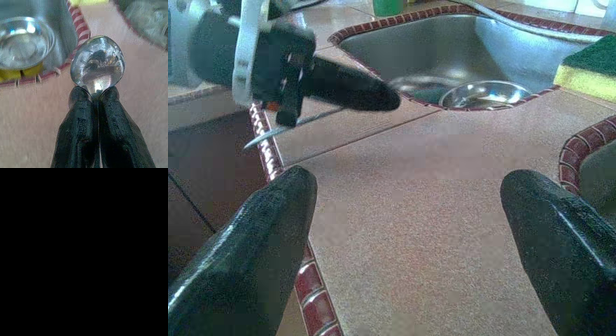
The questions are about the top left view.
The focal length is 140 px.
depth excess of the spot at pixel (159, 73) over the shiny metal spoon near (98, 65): 7cm
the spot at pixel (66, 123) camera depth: 6cm
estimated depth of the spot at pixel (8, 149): 11cm
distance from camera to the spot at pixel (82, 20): 22cm
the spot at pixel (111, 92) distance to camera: 9cm
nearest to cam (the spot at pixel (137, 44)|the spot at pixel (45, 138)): The spot at pixel (45, 138)
